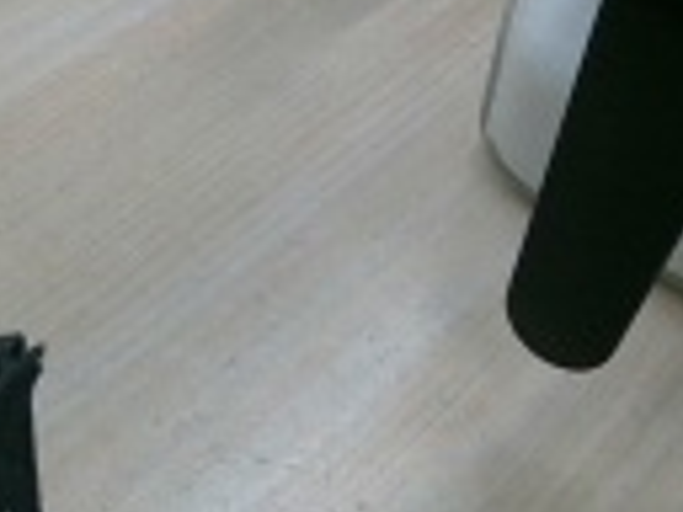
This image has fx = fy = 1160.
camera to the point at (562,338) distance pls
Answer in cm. About 14.3 centimetres from the camera.
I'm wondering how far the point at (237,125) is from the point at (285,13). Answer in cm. Roughly 2.9 centimetres in a straight line.
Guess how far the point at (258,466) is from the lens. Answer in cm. 15.5 centimetres.
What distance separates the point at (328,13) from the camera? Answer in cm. It's about 21.2 centimetres away.
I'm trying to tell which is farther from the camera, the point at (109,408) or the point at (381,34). Farther: the point at (381,34)
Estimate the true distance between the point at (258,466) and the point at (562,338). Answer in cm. About 4.4 centimetres, straight-line.
